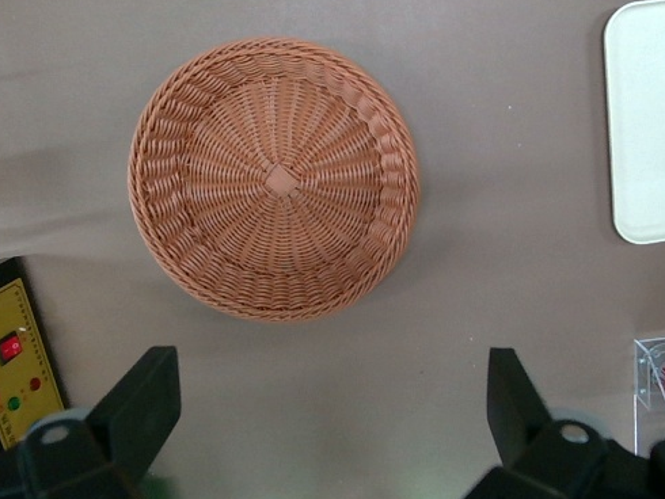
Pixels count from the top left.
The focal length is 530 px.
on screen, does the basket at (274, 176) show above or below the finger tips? above
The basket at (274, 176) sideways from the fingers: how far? 0.096 metres left
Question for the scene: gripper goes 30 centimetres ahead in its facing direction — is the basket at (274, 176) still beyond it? yep
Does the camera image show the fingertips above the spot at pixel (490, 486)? yep
